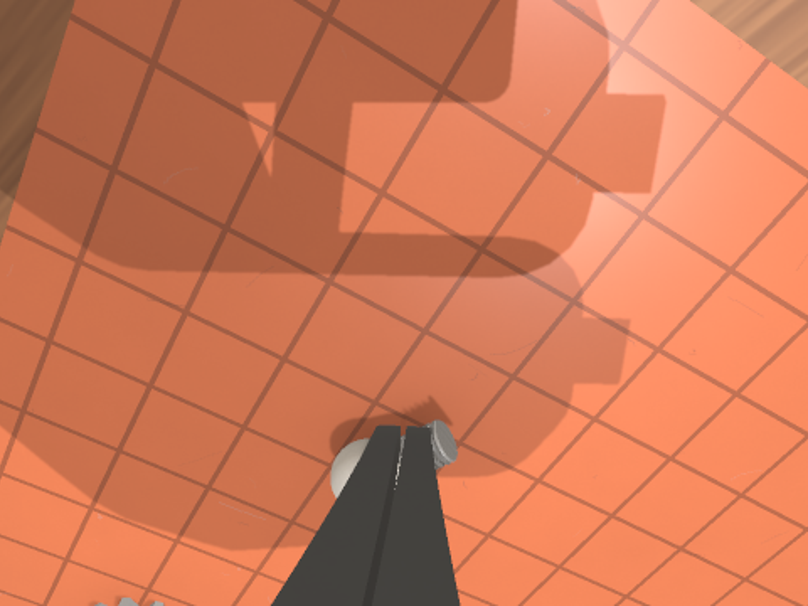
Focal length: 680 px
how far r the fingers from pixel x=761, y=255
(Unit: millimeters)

99

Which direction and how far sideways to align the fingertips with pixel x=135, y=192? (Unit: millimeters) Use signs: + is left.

+66

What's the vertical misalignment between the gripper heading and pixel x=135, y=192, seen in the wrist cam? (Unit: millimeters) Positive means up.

+18

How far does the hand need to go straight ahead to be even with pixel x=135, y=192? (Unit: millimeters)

58

